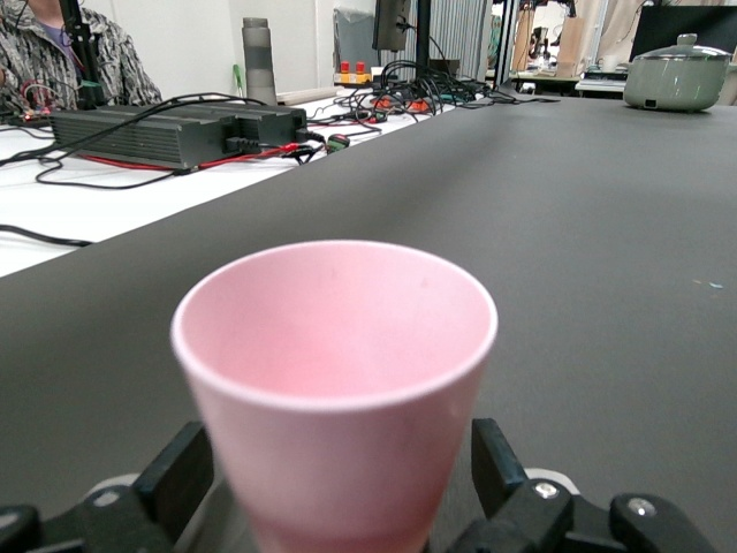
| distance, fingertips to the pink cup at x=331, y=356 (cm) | 4.0 |
